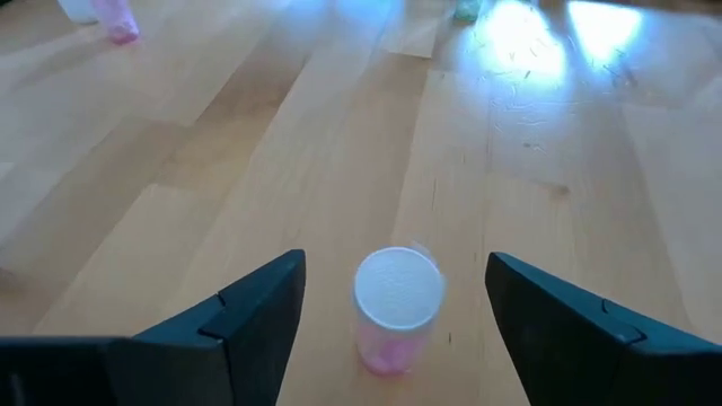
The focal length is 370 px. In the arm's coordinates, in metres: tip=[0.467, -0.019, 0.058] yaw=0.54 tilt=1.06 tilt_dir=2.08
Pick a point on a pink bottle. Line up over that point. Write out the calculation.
Pink bottle: at (394, 307)
Where the gripper would land: (397, 270)
Gap right in the image ~ -0.002 m
Gap up in the image ~ -0.011 m
Image right, in the arm's axes = (cos(yaw), sin(yaw)) = (cos(0.54), sin(0.54)) = (0.858, 0.514)
Image up, in the arm's axes = (-sin(yaw), cos(yaw)) = (-0.514, 0.858)
Move = gap right * image right + gap up * image up = -0.002 * (0.858, 0.514) + (-0.011) * (-0.514, 0.858) = (0.004, -0.010) m
New position = tip + move = (0.467, -0.019) + (0.004, -0.010) = (0.471, -0.029) m
Distance to move = sqrt(0.004**2 + (-0.010)**2) = 0.011 m
Already lined up (within 0.02 m)? 0.011 < 0.02, so yes
